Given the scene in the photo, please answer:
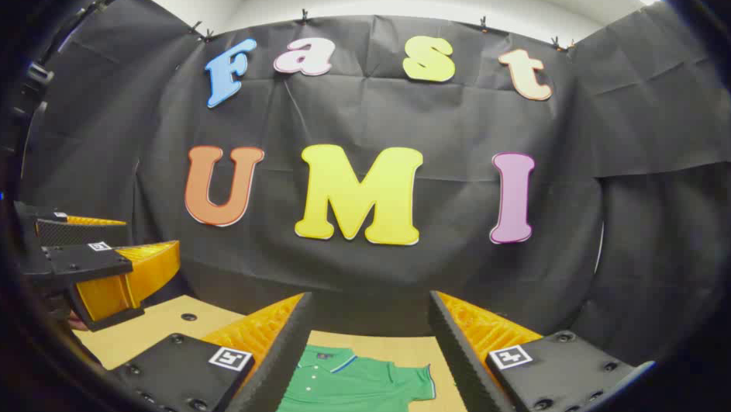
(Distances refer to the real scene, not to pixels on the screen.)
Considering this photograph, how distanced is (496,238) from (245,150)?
841 millimetres

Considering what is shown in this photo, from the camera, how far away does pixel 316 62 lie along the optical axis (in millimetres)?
727

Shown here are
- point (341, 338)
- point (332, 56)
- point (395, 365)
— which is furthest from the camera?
point (332, 56)

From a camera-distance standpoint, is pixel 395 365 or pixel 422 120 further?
pixel 422 120

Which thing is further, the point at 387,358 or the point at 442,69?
the point at 442,69

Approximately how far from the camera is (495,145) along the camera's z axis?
68.1 cm

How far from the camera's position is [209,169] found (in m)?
0.699

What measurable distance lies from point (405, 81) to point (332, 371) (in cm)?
99.6

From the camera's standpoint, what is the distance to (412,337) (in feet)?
2.252

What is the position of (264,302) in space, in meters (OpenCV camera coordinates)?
(-0.318, 0.351, 0.682)

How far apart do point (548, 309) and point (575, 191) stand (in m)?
0.500

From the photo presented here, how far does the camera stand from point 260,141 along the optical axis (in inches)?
28.11

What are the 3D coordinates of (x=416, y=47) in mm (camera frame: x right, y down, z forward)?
(189, -657, 717)

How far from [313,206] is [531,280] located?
0.754m

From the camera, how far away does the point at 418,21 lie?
0.717 m

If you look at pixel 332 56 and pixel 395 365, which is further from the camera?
pixel 332 56

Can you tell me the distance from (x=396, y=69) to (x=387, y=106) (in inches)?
7.06

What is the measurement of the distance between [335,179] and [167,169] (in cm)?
65.8

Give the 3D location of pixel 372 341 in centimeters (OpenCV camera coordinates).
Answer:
(2.0, 48.2, 66.5)

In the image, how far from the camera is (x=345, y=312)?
0.677 meters

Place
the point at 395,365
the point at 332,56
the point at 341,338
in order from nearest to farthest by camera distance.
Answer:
the point at 395,365 < the point at 341,338 < the point at 332,56

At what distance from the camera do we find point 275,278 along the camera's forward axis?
68.4cm

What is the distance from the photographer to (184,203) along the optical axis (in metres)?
0.688
